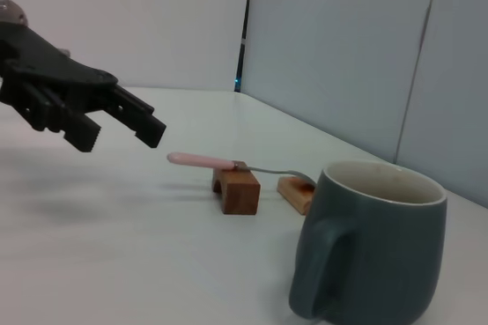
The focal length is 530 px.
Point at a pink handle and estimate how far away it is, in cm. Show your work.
Pixel: (181, 158)
Edge pixels: (167, 156), (234, 166)
Size in the image = sqrt((234 - 167)^2 + (166 - 156)^2) = 68 px
True size: about 6.0 cm
Distance = focal length * true size / size in the image = 530 * 6.0 / 68 = 46.8 cm
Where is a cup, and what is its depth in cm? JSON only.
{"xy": [368, 258], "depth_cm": 30.4}
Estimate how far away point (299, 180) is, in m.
0.508
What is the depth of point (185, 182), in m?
0.507
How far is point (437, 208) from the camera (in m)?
0.312
